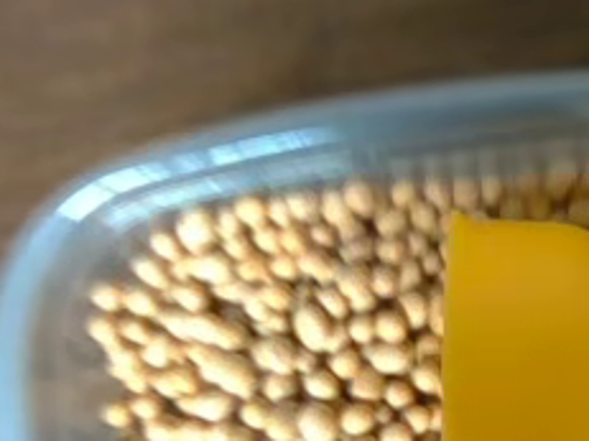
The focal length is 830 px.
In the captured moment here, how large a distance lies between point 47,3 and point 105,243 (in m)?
0.11

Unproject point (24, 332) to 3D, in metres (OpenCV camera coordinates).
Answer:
(-0.050, 0.021, 0.164)

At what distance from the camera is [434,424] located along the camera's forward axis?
0.16 meters

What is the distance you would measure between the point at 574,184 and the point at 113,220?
8.8cm

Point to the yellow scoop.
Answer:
(549, 391)

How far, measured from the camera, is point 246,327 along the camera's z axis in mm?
171

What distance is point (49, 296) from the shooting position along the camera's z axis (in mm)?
166

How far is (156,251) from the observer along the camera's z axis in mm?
174

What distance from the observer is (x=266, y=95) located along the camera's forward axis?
231 mm

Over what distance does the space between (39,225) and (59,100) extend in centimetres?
9.4

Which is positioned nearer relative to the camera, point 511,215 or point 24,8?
point 511,215

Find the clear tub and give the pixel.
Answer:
(21, 330)

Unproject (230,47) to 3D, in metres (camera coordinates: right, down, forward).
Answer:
(-0.016, -0.047, 0.235)

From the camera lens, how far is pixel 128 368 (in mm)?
178

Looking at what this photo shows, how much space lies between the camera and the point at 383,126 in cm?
15.1

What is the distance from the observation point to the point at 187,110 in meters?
0.24

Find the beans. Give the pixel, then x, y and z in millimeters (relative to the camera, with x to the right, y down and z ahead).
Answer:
(258, 404), at (-7, 37, 167)

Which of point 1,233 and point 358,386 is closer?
point 358,386

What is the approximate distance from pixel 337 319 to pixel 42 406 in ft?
0.19
